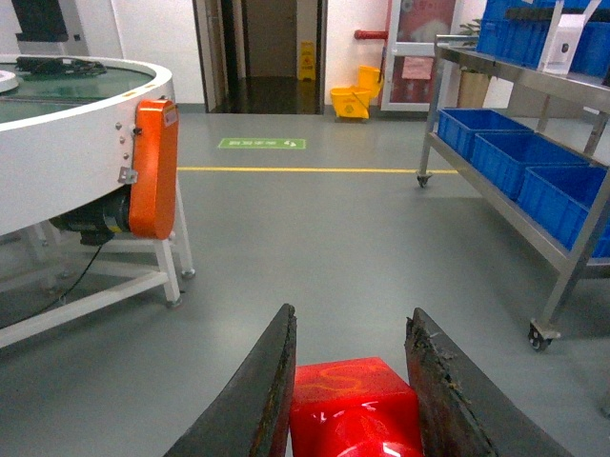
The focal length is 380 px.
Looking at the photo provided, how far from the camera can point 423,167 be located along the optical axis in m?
2.572

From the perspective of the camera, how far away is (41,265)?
155.1 cm

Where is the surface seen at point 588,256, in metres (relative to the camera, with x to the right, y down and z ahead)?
(0.863, 0.058, 1.182)

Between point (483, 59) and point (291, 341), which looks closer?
point (291, 341)

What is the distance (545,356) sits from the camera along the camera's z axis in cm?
138.3

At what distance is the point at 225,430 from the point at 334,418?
29 mm

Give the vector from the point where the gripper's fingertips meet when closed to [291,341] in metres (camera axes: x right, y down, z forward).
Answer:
(-0.015, 0.011, 0.023)

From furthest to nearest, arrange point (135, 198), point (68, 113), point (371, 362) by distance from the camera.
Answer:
point (135, 198) > point (68, 113) > point (371, 362)

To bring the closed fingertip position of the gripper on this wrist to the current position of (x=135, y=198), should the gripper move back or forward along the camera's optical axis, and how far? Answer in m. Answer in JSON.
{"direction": "forward", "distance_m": 1.068}

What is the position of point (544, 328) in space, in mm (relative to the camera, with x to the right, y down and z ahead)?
(829, 324, 1351)

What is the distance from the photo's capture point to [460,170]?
1986 millimetres

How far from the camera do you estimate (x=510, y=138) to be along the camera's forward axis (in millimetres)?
1943

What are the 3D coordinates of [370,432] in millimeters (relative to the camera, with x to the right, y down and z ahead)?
(13, 41, 80)

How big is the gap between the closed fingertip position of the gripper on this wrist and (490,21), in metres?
2.363

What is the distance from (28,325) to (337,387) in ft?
4.882

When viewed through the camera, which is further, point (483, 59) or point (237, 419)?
point (483, 59)

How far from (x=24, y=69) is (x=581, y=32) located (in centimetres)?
228.6

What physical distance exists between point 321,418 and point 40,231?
1836mm

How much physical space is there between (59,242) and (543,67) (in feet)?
6.860

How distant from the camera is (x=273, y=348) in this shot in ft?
0.252

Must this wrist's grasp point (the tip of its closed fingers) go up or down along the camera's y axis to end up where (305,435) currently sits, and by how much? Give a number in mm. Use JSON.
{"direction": "down", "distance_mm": 20}

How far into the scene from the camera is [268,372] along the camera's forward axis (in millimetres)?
72

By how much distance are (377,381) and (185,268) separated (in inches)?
67.74

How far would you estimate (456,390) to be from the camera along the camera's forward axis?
70 millimetres

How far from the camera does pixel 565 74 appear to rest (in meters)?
1.365

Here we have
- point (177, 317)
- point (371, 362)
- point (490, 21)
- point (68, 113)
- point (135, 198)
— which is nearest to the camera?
point (371, 362)

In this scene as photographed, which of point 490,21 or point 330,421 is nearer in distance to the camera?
point 330,421
